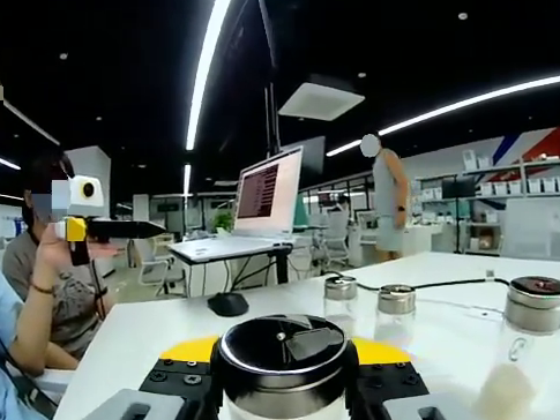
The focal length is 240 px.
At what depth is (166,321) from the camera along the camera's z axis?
0.383 m

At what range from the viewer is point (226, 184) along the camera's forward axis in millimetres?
5524

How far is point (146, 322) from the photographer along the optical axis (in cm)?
36.7

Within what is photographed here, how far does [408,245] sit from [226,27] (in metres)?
3.457

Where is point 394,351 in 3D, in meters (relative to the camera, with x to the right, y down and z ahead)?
(0.047, 0.057, 0.079)

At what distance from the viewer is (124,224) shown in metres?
0.321

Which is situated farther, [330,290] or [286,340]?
[330,290]

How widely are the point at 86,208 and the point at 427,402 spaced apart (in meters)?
0.421

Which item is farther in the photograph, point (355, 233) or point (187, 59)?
point (355, 233)

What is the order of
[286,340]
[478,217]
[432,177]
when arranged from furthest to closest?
[432,177] > [478,217] > [286,340]

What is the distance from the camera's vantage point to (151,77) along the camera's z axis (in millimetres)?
2393

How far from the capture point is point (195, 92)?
8.576 feet

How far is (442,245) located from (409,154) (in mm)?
2575

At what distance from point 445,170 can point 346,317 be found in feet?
17.772

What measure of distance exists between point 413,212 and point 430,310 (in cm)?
517.6

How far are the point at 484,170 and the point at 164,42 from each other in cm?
564.1

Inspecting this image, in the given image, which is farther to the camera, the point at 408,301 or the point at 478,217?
the point at 478,217

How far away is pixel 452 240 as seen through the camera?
340.1cm

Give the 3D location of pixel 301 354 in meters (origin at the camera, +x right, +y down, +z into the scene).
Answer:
(0.008, 0.051, 0.076)

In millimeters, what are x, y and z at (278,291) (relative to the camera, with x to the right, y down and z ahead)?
(-3, 199, 574)

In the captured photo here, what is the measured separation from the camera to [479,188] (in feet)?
12.201

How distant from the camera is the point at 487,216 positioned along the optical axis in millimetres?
3555

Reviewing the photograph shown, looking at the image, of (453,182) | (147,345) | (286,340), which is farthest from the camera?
(453,182)
